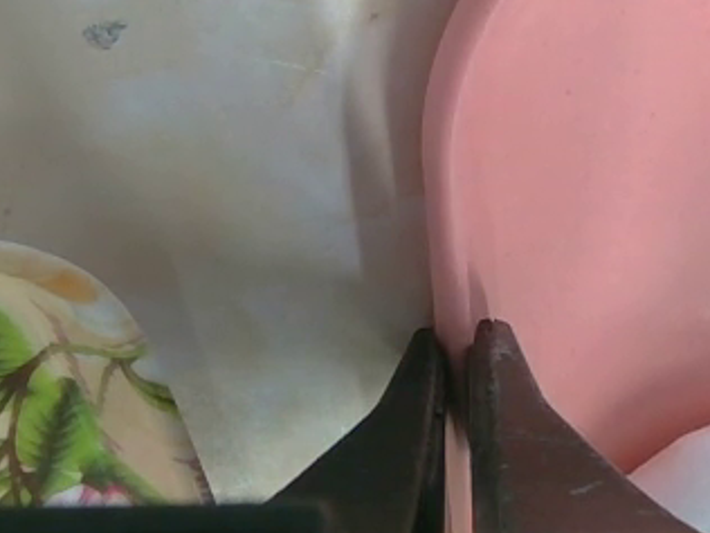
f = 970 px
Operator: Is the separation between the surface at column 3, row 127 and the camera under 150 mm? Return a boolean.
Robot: true
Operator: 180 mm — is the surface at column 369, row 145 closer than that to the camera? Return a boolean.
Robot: true
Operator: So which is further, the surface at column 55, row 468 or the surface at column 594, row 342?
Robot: surface at column 594, row 342
